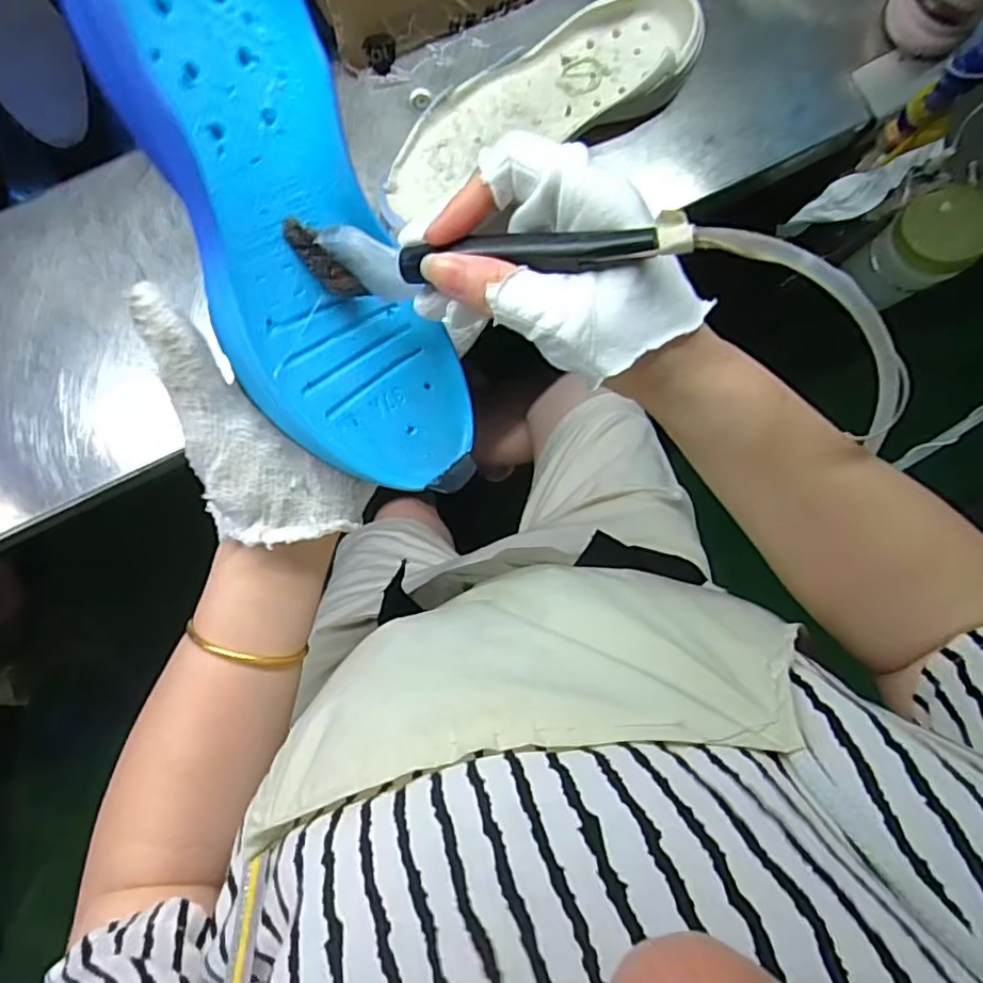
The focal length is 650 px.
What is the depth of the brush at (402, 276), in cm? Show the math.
Edges: (298, 258), (693, 250)
Physical size across the line of sight ≈ 15.3 cm
Apparent size = √((693 − 298)² + (258 − 250)²) = 395 px
Distance = focal length × physical size / apparent size = 650 × 15.3 / 395 = 25.2 cm
